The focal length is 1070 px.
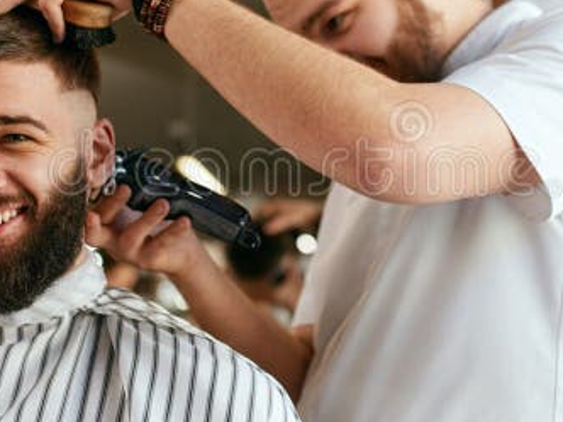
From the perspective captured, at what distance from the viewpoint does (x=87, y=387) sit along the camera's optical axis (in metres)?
1.45

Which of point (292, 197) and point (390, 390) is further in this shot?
point (292, 197)

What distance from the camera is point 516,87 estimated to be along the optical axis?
3.85 ft

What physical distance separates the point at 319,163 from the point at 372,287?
37 centimetres

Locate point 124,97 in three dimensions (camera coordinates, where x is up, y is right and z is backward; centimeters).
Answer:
(35, -48, -331)

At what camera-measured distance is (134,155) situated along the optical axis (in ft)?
5.06

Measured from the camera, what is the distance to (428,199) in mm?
1143

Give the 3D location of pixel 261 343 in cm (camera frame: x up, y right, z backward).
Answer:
(-20, -3, -168)

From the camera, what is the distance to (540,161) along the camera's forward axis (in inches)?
46.0

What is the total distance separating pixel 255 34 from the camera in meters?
1.16

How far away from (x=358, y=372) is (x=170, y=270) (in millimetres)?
326

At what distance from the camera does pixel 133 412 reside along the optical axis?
1379 mm

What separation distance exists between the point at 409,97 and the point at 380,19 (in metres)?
0.44

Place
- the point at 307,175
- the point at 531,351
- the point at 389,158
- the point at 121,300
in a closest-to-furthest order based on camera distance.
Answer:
1. the point at 389,158
2. the point at 531,351
3. the point at 121,300
4. the point at 307,175

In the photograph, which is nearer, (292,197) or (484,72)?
(484,72)

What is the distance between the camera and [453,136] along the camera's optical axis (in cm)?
111

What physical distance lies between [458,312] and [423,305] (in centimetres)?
6

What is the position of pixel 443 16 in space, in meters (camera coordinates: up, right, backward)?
(0.29, 0.24, -1.55)

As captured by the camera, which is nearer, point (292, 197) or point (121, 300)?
point (121, 300)

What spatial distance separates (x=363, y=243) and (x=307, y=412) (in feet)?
0.83

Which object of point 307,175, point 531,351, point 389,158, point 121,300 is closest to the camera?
point 389,158

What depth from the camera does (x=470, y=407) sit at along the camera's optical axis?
4.39ft

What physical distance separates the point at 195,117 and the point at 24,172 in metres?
2.14
